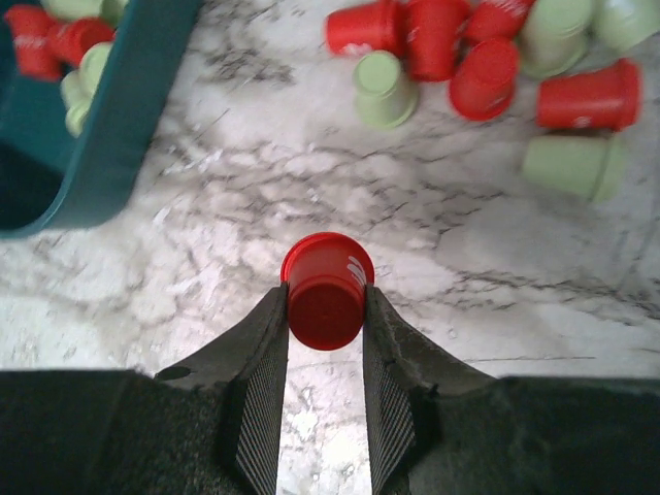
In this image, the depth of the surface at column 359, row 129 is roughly 10.0 inches.
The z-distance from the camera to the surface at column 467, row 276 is 9.3 inches.
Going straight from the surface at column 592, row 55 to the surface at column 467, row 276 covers 5.5 inches.
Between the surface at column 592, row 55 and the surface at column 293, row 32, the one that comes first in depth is the surface at column 592, row 55.
